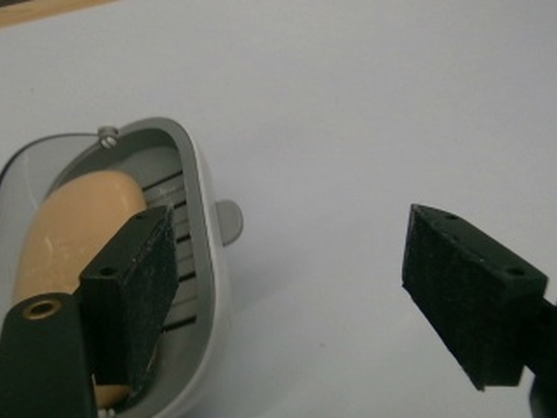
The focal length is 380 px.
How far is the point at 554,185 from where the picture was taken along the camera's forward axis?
0.777 feet

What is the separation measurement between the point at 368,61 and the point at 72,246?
0.833 feet

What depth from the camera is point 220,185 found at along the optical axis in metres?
0.219

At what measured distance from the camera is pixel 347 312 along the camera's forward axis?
18.3cm

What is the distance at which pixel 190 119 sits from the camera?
24.7cm

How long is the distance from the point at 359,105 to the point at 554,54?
0.176 meters

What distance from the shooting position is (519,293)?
6.9 centimetres

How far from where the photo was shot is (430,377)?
17.0 centimetres

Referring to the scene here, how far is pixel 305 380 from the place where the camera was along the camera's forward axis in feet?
0.541

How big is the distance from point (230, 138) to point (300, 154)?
4.5cm

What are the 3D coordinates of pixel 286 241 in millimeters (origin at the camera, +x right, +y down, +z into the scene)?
(4, 17, 202)

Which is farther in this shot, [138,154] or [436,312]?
[138,154]

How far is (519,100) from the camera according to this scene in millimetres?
279

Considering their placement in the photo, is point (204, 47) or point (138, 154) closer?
point (138, 154)

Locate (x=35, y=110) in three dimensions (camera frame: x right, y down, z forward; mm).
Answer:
(-164, -67, 243)

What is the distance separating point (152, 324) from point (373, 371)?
123 millimetres

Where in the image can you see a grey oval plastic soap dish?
[202, 216]
